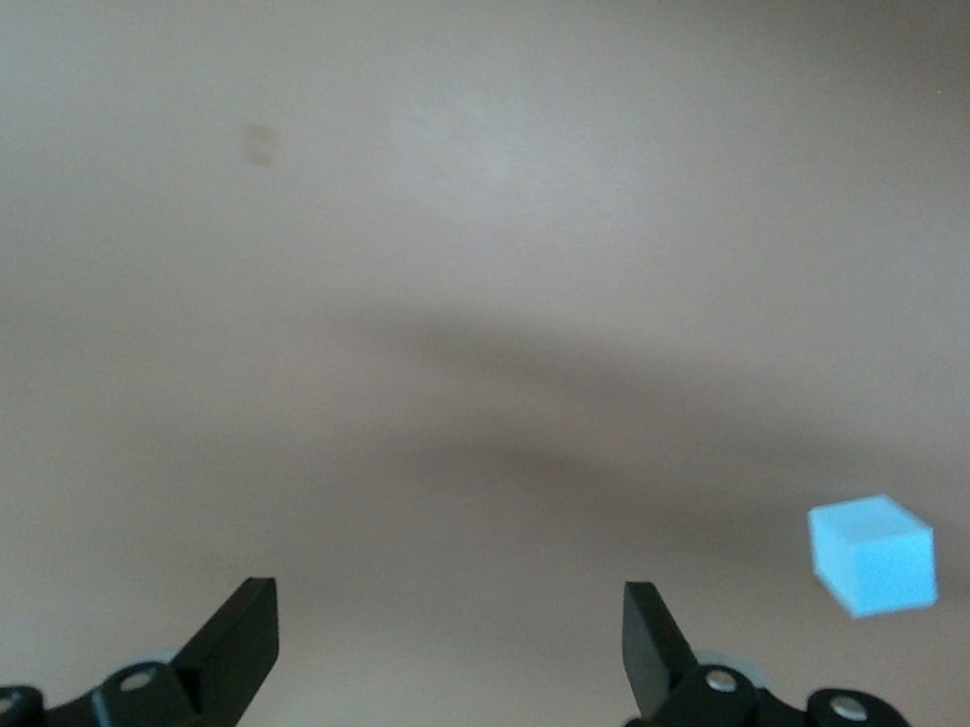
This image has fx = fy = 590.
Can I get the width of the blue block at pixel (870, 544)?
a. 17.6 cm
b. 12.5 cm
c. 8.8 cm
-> c
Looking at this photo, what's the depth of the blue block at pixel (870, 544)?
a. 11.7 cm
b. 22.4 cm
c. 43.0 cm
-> c
